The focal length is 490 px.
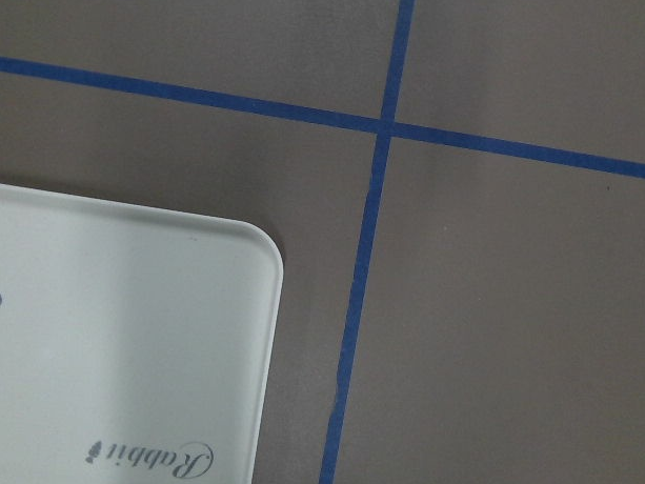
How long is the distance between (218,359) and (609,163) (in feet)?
1.02

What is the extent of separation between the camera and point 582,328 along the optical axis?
354 mm

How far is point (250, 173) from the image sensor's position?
1.114ft

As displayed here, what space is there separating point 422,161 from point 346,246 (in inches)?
3.18

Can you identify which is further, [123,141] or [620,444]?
[620,444]

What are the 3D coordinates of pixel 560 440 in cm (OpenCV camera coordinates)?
(17.4, 14.6, 35.7)

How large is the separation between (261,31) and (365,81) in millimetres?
80

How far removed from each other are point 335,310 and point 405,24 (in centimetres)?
20.7

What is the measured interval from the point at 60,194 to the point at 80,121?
2.05 inches

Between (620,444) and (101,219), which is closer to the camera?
(101,219)

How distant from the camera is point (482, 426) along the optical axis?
35.5 cm

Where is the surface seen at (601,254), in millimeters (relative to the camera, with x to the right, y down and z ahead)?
(201, 9, 352)

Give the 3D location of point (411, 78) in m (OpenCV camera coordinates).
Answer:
(0.063, -0.115, 0.341)

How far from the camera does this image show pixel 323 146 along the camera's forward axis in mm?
341

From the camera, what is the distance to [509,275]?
0.35 meters

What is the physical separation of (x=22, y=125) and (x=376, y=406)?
0.32 m

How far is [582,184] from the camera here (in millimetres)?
349

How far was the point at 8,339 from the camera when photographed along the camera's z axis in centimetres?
33.5

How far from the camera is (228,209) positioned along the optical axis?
0.34 meters

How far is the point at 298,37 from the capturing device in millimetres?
336
